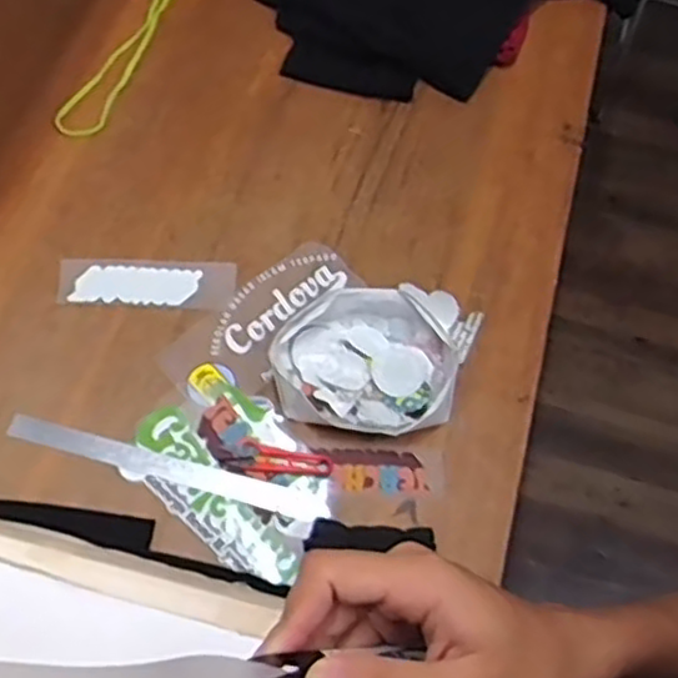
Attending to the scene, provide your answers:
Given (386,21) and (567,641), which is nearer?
(567,641)

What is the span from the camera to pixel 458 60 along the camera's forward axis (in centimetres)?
111.2

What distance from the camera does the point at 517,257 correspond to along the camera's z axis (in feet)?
3.24

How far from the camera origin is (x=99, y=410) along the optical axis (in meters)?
0.90

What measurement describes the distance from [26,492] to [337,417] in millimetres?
330

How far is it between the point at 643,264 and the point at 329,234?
122.1 centimetres

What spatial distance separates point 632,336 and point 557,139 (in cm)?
88.0

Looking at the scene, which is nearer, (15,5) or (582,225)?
(15,5)

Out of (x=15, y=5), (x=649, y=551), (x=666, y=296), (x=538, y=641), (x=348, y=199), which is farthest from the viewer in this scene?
(x=666, y=296)

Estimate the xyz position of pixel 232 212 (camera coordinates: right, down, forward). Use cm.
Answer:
(-13.0, -15.5, 101.5)

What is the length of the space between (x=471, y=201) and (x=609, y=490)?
917 millimetres

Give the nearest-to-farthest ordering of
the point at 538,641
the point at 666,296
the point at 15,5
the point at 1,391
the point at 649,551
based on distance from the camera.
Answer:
1. the point at 538,641
2. the point at 1,391
3. the point at 15,5
4. the point at 649,551
5. the point at 666,296

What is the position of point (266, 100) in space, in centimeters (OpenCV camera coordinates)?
(-9.5, -31.3, 108.6)

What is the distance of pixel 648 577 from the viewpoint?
1613mm

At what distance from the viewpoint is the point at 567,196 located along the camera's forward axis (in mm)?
1022

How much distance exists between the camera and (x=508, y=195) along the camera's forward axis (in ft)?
3.39

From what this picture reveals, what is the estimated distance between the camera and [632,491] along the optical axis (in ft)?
5.53

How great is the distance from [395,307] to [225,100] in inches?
15.21

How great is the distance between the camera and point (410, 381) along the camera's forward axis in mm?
892

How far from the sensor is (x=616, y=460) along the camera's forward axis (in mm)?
1737

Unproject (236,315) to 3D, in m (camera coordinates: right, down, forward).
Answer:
(-0.118, -0.027, 0.951)

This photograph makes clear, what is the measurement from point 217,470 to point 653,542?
3.723 feet

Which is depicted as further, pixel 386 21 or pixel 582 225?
pixel 582 225
